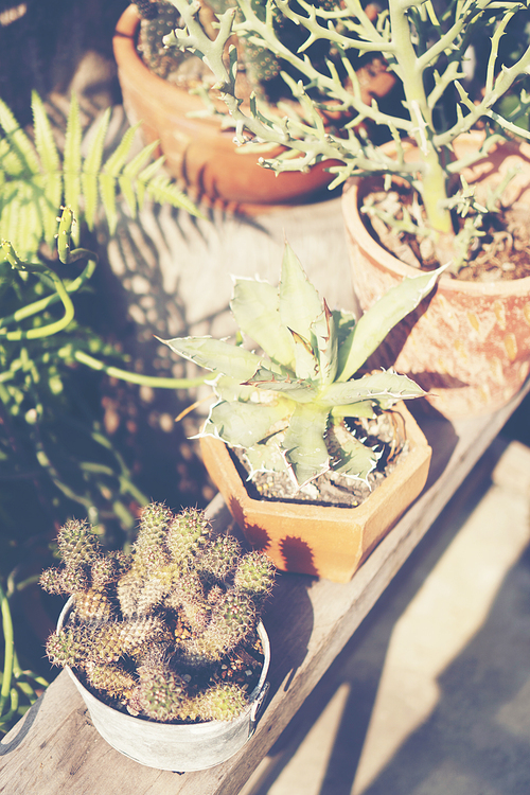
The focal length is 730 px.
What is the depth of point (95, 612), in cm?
34.5
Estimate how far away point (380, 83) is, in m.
0.513
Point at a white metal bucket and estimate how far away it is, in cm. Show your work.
Pixel: (176, 737)
Opposite edges: (93, 722), (252, 730)
Span in the image = sqrt((252 - 93)^2 + (730 - 722)^2) = 159 px
Real span ≈ 7.3 cm
Depth = focal length * real span / span in the image = 730 * 7.3 / 159 = 33.5 cm
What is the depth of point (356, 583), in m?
0.431
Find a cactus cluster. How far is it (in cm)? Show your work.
Pixel: (161, 616)
Opposite edges: (47, 569), (259, 663)
Span in the image = sqrt((259 - 47)^2 + (663 - 569)^2) = 232 px
Real span ≈ 11.0 cm
Depth = focal length * real span / span in the image = 730 * 11.0 / 232 = 34.6 cm
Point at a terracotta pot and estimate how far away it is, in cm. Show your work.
Pixel: (317, 523)
Opposite edges: (236, 520), (419, 493)
Span in the image = sqrt((419 - 236)^2 + (520 - 493)^2) = 185 px
Real span ≈ 10.1 cm
Depth = focal length * real span / span in the image = 730 * 10.1 / 185 = 39.9 cm
